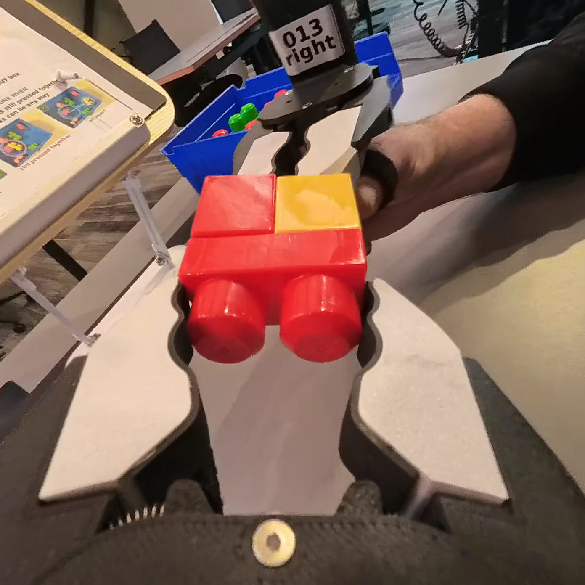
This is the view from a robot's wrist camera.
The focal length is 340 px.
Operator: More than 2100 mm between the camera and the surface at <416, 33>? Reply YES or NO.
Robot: YES.
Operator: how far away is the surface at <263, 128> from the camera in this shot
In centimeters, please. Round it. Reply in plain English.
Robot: The z-distance from the camera to the surface at <263, 128> is 22 cm.
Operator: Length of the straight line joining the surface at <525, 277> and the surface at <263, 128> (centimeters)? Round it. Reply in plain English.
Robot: A straight line from the surface at <525, 277> to the surface at <263, 128> would be 22 cm long.
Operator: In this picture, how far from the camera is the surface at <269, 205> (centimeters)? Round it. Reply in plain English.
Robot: The range from the camera to the surface at <269, 205> is 13 cm.
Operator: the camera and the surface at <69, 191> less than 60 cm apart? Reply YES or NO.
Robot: YES.
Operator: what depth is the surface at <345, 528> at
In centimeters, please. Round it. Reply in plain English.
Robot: The surface at <345, 528> has a depth from the camera of 5 cm.
